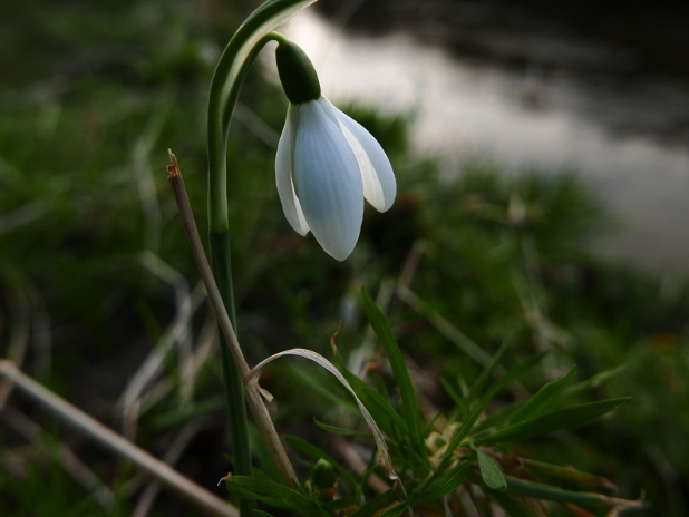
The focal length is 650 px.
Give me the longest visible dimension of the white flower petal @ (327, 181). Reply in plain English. 2.2 cm.
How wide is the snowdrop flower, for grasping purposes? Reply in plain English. I'd put it at 1.4 cm.
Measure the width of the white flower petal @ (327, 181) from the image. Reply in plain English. Looks like 0.9 cm.
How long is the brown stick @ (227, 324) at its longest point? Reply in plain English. I'd put the brown stick @ (227, 324) at 4.7 cm.
